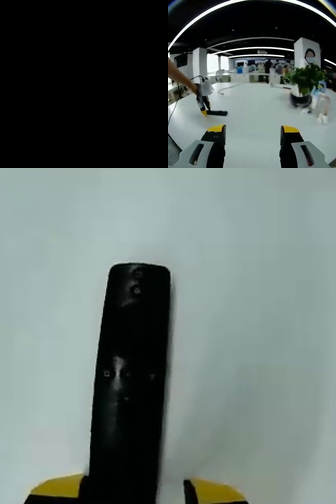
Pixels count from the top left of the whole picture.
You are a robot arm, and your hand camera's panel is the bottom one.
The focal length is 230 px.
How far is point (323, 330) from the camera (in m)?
0.132
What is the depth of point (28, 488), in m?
0.121
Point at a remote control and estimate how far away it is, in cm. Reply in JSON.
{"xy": [129, 395], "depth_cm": 10.7}
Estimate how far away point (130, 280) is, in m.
0.114
